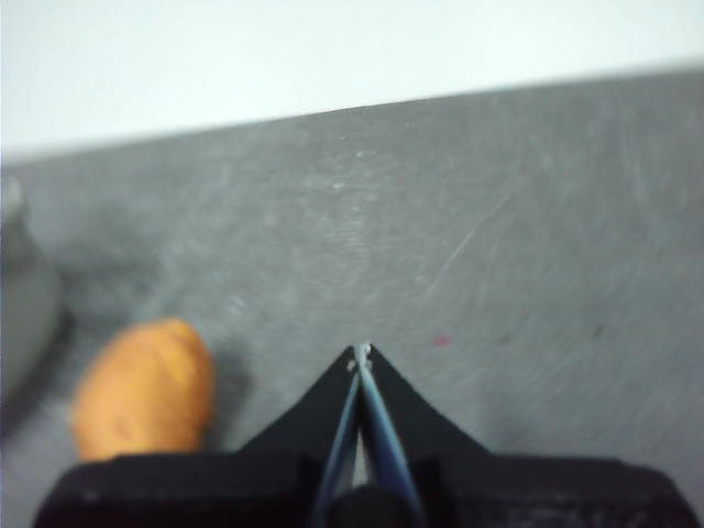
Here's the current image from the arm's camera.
Is pixel (48,276) located more distant from the camera compared to pixel (455,125)?
no
Give the depth of pixel (663,23) relative to the camera.
65.7 centimeters
what's the real distance pixel (48,276) to pixel (222,69)
47.4 centimeters
